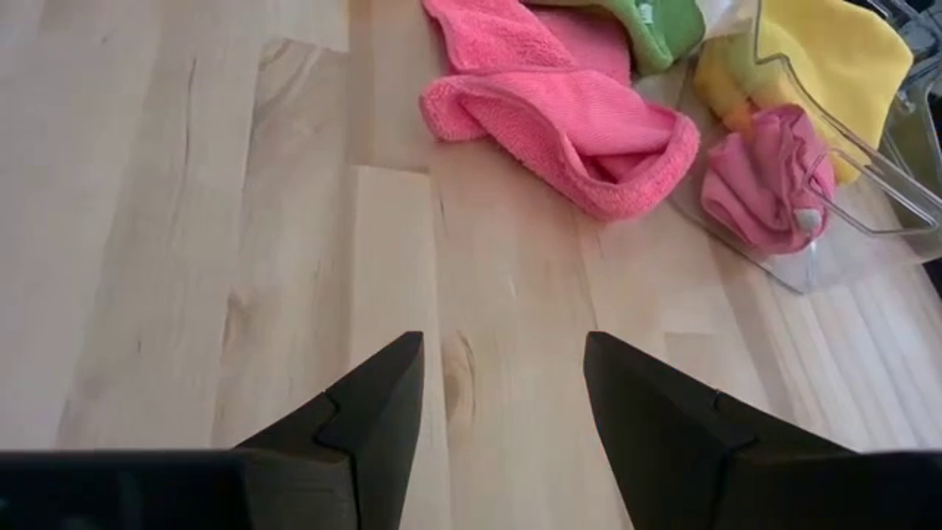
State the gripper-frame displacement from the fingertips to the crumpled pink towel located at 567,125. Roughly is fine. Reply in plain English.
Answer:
5 cm to the right, 4 cm up and 19 cm forward from the fingertips.
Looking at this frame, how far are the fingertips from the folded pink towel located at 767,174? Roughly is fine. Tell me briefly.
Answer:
It's 30 cm.
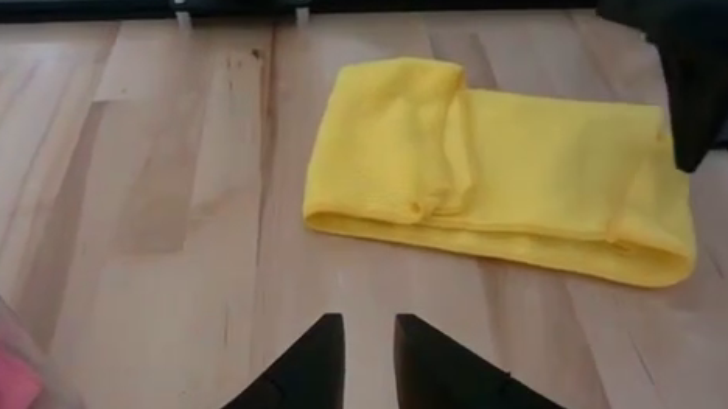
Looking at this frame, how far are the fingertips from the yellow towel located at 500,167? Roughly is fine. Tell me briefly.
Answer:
It's 25 cm.
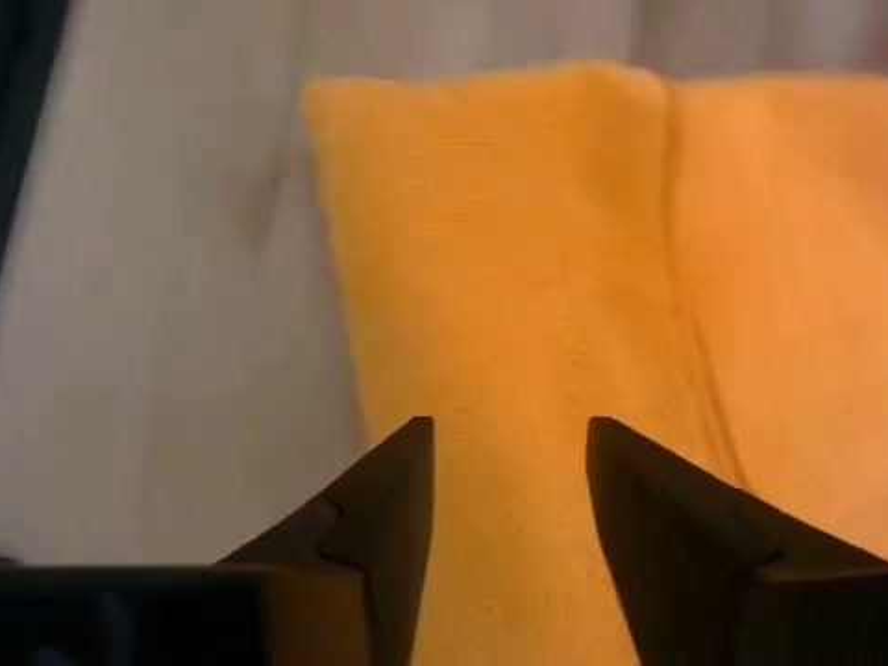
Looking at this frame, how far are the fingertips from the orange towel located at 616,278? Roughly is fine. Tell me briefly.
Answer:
It's 8 cm.
